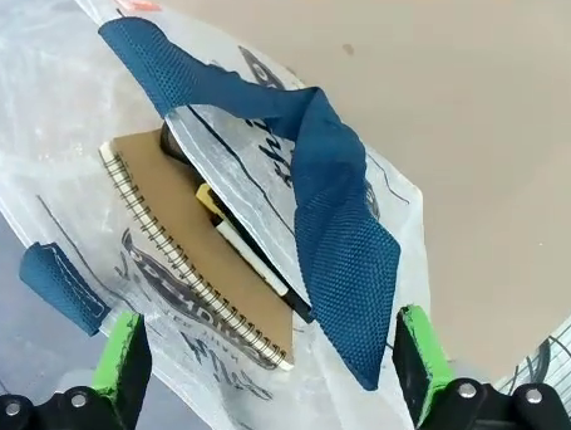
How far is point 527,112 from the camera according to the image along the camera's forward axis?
42.5 cm

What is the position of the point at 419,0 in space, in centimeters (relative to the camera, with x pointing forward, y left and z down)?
(40.2, -13.2, -21.1)

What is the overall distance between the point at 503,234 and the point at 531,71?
0.178m

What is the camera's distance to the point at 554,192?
443 mm

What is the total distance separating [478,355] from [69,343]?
1388 mm

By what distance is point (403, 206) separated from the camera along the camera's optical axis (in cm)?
38.9

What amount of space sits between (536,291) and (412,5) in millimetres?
343

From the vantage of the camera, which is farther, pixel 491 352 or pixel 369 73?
pixel 491 352

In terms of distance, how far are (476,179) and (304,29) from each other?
0.228 m

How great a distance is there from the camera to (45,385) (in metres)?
1.461

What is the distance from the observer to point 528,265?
0.460 m

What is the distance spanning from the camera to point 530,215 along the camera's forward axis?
448 mm

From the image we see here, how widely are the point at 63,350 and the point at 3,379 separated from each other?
1.183ft

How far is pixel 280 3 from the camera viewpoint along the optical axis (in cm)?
40.3

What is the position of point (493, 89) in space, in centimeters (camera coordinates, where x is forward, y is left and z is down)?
(42.0, -21.3, -12.7)

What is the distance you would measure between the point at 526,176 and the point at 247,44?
0.319 m

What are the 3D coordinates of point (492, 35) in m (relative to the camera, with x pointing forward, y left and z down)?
(0.409, -0.212, -0.183)

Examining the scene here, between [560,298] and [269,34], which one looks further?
[560,298]

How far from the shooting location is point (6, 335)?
1416 millimetres

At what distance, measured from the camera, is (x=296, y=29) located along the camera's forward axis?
1.339ft
